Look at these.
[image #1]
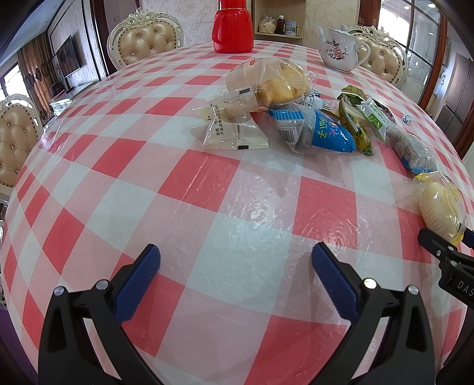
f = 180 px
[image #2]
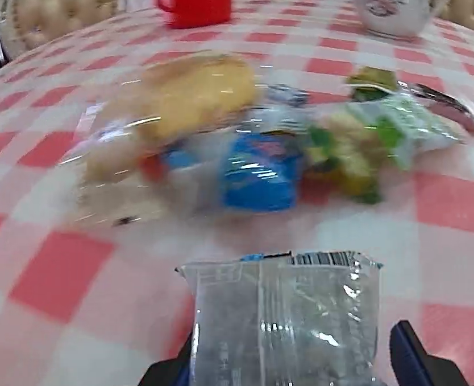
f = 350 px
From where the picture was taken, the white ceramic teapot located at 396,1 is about 45.6cm away.
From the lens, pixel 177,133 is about 19.3cm away.
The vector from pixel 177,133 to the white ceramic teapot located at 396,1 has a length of 47.0cm.
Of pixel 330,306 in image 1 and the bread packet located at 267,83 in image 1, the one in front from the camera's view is pixel 330,306 in image 1.
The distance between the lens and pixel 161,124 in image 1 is 20.4cm.
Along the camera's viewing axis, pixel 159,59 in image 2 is 45.2cm out.
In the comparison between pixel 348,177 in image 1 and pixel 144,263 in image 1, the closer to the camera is pixel 144,263 in image 1.
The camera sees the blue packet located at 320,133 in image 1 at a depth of 14.2cm.
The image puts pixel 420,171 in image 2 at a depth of 22.3cm.
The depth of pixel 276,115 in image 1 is 15.4cm.
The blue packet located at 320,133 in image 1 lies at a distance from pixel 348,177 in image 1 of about 5.2cm.
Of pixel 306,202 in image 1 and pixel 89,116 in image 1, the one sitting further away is pixel 89,116 in image 1.
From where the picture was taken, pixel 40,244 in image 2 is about 19.9cm away.
